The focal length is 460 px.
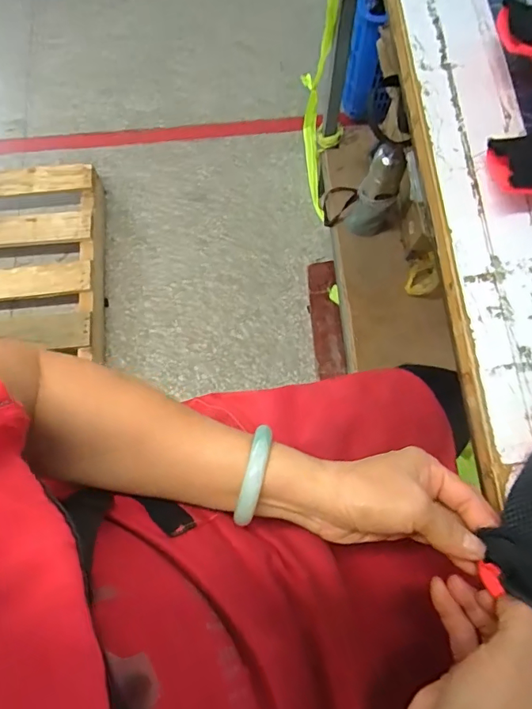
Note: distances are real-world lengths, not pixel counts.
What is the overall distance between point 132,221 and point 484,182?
1044 mm

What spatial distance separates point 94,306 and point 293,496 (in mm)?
1029

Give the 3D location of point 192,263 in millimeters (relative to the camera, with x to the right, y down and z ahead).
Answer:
(-197, -246, 1230)

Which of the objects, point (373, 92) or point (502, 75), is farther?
point (373, 92)

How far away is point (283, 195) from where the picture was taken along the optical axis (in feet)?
4.197

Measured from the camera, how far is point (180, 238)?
49.77 inches

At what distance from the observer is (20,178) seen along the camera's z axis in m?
1.171

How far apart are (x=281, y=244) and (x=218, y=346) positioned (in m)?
0.330

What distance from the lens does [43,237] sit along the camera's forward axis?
1.136 metres

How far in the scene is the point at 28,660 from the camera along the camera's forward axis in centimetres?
15.0

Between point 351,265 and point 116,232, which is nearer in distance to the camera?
point 351,265

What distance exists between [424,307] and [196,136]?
0.853m

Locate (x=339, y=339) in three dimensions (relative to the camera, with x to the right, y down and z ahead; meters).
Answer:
(0.184, -0.037, 1.150)

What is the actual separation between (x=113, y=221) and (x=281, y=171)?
0.491m

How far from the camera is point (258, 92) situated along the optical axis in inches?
53.98

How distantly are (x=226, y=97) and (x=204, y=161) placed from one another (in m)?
0.225

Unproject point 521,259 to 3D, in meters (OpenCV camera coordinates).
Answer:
(0.218, -0.081, 0.391)

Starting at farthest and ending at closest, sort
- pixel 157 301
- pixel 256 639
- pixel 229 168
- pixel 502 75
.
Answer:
pixel 229 168 → pixel 157 301 → pixel 502 75 → pixel 256 639

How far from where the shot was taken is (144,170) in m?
1.308

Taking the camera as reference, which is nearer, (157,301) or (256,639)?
(256,639)

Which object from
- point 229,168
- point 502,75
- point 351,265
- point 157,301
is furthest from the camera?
point 229,168

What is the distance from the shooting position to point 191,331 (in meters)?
1.165

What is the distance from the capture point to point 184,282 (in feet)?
3.967
